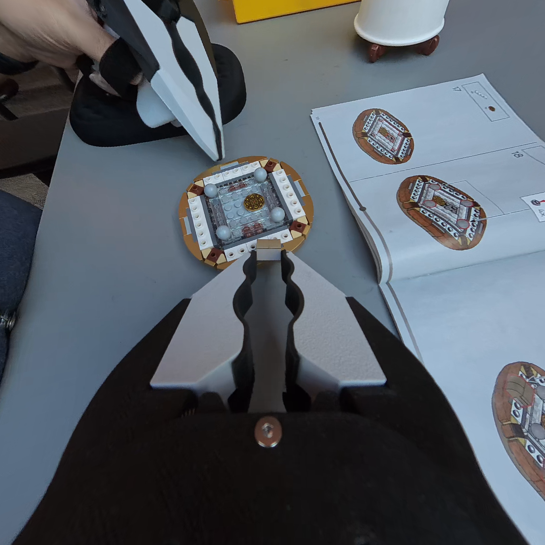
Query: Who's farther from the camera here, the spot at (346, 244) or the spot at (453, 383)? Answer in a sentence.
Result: Depth comparison of the spot at (346, 244) and the spot at (453, 383): the farther is the spot at (346, 244).
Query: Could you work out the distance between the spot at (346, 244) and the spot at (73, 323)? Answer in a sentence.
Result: The real-world distance between the spot at (346, 244) and the spot at (73, 323) is approximately 21.1 cm.
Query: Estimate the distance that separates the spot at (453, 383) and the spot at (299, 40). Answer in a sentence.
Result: The Euclidean distance from the spot at (453, 383) to the spot at (299, 40) measures 38.7 cm.
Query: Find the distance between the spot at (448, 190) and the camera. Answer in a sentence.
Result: Measured from the camera, the spot at (448, 190) is 17.4 cm away.
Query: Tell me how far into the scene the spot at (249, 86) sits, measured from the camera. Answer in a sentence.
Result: The camera sees the spot at (249, 86) at a depth of 25.5 cm.
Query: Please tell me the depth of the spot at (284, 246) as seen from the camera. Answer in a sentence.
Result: In camera coordinates, the spot at (284, 246) has a depth of 15.9 cm.
